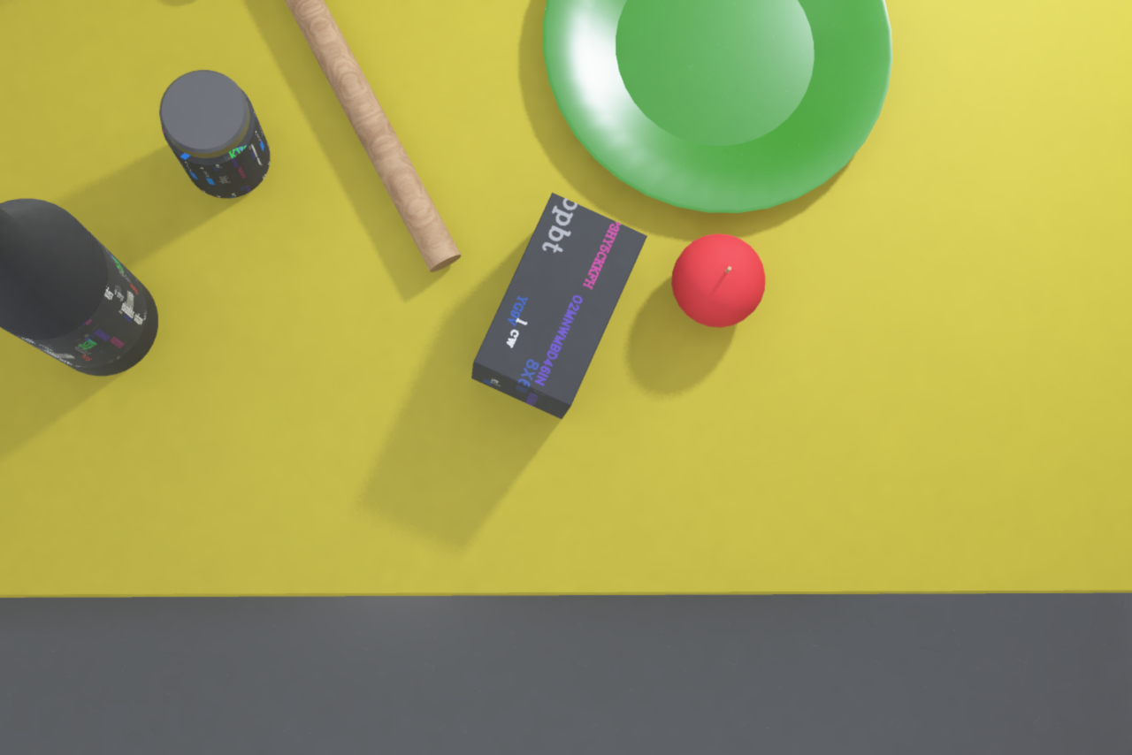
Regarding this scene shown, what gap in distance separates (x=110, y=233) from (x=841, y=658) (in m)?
1.072

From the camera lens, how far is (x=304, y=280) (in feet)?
3.302

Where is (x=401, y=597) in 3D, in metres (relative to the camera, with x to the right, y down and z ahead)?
(-0.196, 0.261, 1.693)

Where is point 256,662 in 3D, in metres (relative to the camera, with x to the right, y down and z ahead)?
(-0.363, 0.334, 1.668)

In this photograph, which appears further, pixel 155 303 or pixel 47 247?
pixel 155 303

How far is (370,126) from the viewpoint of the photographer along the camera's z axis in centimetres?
100.0

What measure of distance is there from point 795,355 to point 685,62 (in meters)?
0.231

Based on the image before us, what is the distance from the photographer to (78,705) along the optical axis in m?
1.645

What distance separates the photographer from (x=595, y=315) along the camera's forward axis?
0.942 metres

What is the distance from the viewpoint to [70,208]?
100.0cm

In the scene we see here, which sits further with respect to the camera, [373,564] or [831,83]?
[831,83]

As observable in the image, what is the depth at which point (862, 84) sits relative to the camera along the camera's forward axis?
1046 mm

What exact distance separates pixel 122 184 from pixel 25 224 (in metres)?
0.251

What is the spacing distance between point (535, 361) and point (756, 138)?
0.255 metres

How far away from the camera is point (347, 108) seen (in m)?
1.006

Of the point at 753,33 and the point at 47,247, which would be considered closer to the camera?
the point at 47,247

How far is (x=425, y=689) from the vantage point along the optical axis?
1.680m
